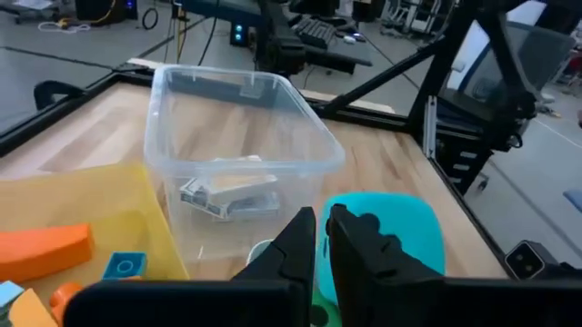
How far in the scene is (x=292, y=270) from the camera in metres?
0.061

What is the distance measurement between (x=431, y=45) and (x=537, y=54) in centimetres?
199.3

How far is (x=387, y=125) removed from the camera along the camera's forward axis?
2.560ft

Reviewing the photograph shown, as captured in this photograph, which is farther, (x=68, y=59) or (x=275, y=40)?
(x=68, y=59)

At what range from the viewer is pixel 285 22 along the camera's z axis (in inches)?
26.30

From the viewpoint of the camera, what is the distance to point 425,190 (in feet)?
1.816

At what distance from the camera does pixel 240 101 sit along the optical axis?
18.98 inches

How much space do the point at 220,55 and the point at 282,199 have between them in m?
3.314

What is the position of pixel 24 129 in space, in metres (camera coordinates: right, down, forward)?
(-0.420, -0.057, 0.453)

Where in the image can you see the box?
(245, 117)

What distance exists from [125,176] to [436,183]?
53.9cm

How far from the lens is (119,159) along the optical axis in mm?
463

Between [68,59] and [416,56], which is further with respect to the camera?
[68,59]

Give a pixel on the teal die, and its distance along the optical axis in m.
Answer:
[125, 265], 0.295 m

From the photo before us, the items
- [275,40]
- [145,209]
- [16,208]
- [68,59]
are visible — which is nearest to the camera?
[16,208]

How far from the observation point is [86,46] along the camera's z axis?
3.446 m

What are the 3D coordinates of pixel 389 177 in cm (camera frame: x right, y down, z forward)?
(18.7, 2.3, 57.2)

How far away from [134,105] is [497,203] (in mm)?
2685

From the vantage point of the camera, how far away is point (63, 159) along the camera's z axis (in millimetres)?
438

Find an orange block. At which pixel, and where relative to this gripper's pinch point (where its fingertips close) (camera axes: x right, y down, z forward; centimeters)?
(42,254), offset (-25.0, 6.6, 16.8)
